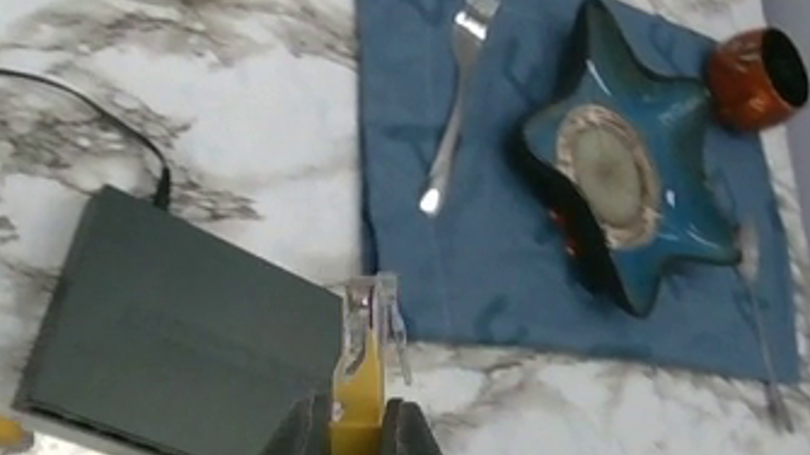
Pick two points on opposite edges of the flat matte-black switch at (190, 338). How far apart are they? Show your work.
True span ≈ 9.9 cm
Opposite edges: (151, 449), (225, 242)
Span in the image = sqrt((225 - 151)^2 + (449 - 242)^2) = 220 px
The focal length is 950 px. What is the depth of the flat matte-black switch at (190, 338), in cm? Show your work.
Distance from the camera = focal length * true span / span in the image = 950 * 9.9 / 220 = 42.8 cm
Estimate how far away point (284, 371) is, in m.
0.438
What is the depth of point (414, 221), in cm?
53.5
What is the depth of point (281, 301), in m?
0.446
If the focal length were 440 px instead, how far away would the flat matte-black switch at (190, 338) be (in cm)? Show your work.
Distance from the camera = focal length * true span / span in the image = 440 * 9.9 / 220 = 19.8 cm
